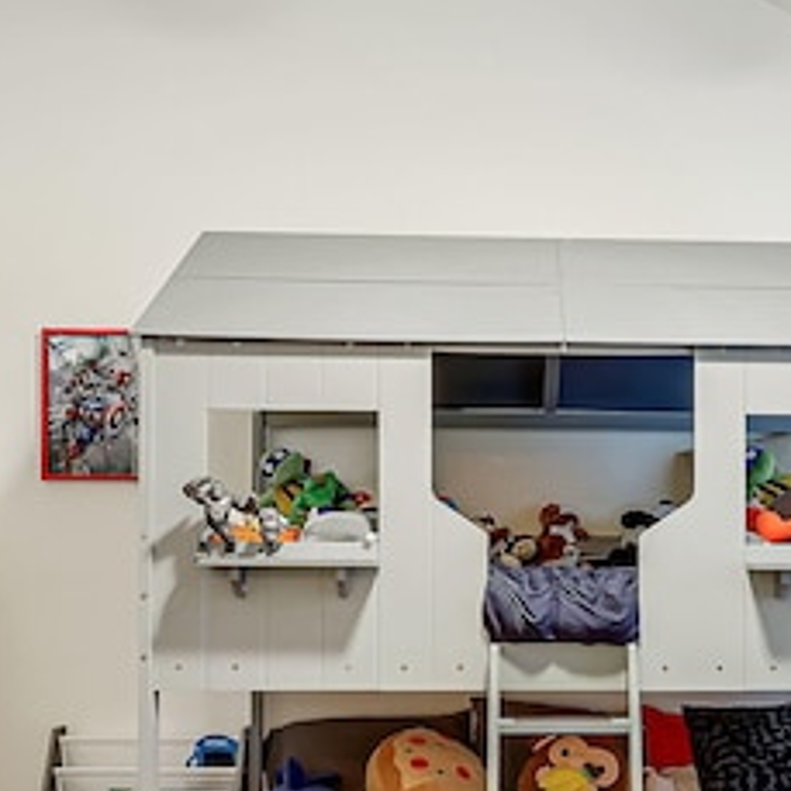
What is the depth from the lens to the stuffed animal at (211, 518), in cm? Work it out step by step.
Edges: (201, 475), (229, 553)
Physical size across the line of sight: about 21.3 cm
Apparent size = sqrt((229 - 201)^2 + (553 - 475)^2) = 83 px
Focal length: about 1120 px
Depth = focal length * physical size / apparent size = 1120 * 21.3 / 83 = 287.4 cm
